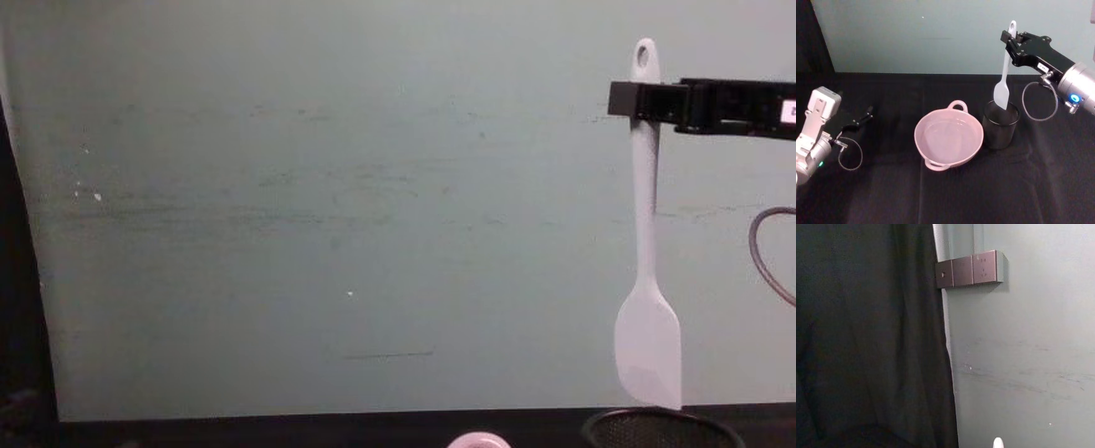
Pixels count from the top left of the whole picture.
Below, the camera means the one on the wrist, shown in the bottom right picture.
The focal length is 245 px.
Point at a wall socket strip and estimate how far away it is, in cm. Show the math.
Pixel: (968, 268)
Edges: (969, 256), (972, 284)
Apparent span = sqrt((972 - 969)^2 + (284 - 256)^2) = 28 px
Real span: about 8.7 cm
Depth = focal length * real span / apparent span = 245 * 8.7 / 28 = 76.1 cm
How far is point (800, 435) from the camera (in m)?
0.770
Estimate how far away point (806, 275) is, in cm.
69.7
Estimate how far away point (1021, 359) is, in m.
0.786
